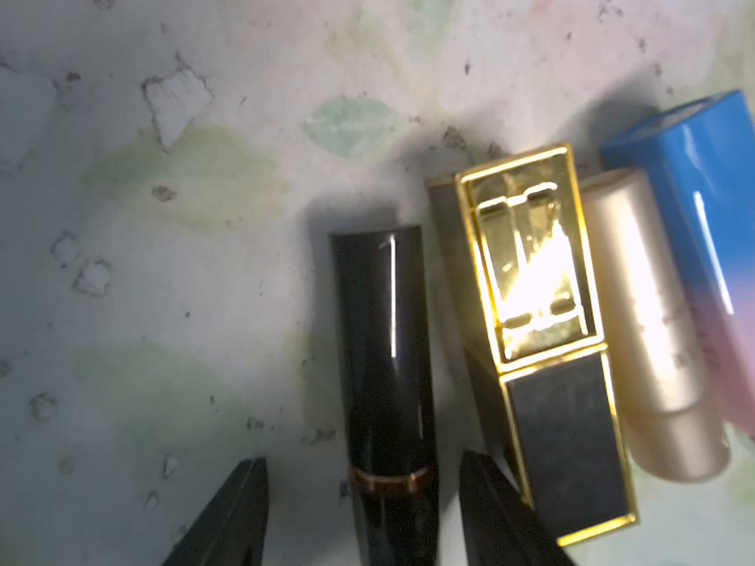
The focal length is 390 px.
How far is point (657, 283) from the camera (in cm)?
7.9
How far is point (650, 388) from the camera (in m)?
0.08
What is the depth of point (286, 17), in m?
0.09
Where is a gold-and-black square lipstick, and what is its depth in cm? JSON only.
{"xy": [507, 207], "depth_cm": 7.2}
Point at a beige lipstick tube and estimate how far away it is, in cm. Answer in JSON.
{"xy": [660, 373], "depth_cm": 8.1}
